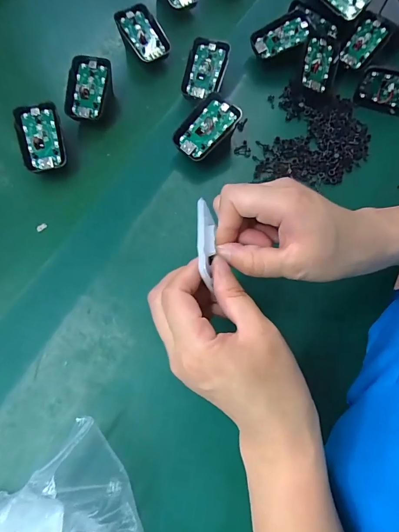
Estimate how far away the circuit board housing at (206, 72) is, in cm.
36.4
